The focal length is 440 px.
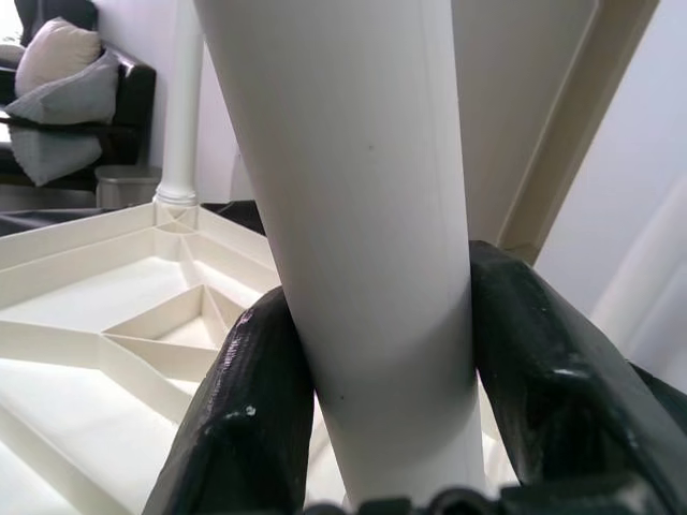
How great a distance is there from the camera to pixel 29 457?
0.695 ft

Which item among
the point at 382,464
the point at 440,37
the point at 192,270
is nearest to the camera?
the point at 440,37

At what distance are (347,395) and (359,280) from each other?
2.4 cm

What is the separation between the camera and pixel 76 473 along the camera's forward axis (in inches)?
8.19

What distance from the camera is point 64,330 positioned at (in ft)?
0.865

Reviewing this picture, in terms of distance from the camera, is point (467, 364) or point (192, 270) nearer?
point (467, 364)

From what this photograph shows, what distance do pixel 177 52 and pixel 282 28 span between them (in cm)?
50.4

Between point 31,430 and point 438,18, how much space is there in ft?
0.862

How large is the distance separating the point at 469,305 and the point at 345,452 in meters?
0.041

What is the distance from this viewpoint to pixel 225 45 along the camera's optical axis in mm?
60

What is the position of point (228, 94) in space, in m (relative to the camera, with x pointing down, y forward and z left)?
(-0.024, 0.065, 0.018)

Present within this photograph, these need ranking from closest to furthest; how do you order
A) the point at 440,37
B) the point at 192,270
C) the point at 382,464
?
the point at 440,37 → the point at 382,464 → the point at 192,270

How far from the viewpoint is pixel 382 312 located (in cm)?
6.8

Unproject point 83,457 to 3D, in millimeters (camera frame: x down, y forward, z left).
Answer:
(102, 218, 133)

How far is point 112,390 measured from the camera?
0.259 meters

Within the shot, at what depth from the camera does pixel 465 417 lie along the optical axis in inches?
3.33

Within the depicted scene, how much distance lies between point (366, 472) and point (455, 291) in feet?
0.144

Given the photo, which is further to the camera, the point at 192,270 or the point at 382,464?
the point at 192,270

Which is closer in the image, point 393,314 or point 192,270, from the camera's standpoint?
point 393,314

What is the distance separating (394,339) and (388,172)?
0.027 m

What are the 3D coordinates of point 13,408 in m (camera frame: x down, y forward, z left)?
(0.080, 0.226, 0.174)

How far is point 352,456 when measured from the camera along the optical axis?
87 mm

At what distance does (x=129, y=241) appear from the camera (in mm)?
403
